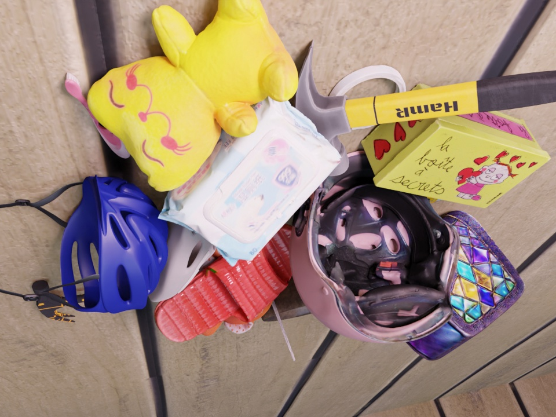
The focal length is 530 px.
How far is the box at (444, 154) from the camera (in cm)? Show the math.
Edge pixels: (373, 172), (547, 152)
Physical size: about 23.1 cm
Apparent size = sqrt((547 - 373)^2 + (172 - 152)^2) = 175 px
Distance = focal length * physical size / apparent size = 530 * 23.1 / 175 = 70.0 cm
